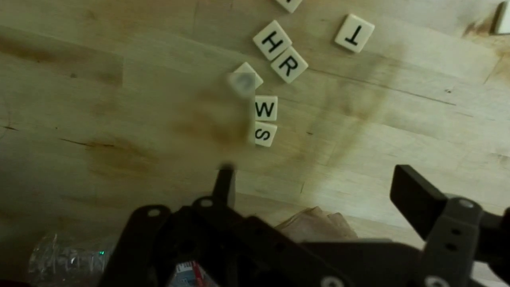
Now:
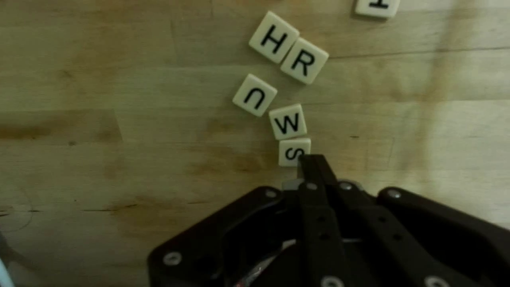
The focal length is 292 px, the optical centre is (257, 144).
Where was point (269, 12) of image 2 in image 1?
[274, 21]
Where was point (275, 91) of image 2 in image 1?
[261, 81]
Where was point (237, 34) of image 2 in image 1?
[246, 28]
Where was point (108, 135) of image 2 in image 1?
[110, 77]
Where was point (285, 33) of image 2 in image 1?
[282, 40]
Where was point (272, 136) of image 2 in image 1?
[249, 115]
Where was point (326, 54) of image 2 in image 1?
[307, 64]
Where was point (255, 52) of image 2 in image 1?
[255, 47]
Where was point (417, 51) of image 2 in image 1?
[368, 82]
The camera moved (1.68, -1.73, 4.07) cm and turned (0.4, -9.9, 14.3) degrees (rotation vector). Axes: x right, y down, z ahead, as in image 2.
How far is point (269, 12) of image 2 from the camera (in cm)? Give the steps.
In image 1: (274, 21)
Lens distortion: small
Without the rotation = (274, 21) rotated by (-0.4, 9.9, -14.3) degrees = (293, 15)
Shift in x = 293 - 269 = 24 px
Pixels from centre = 293 - 257 = 36 px
Depth = (focal length · move right - pixels from centre · move ahead) / shift = (292 · 1.68 - 36 · 4.07) / 24 = (490.56 - 146.52) / 24 = 344.04 / 24 = 14.3 cm
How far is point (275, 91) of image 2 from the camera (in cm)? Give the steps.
In image 1: (261, 81)
Lens distortion: small
Without the rotation = (261, 81) rotated by (-0.4, 9.9, -14.3) degrees = (296, 77)
Shift in x = 296 - 275 = 21 px
Pixels from centre = 296 - 257 = 39 px
Depth = (focal length · move right - pixels from centre · move ahead) / shift = (292 · 1.68 - 39 · 4.07) / 21 = (490.56 - 158.73) / 21 = 331.83 / 21 = 15.8 cm
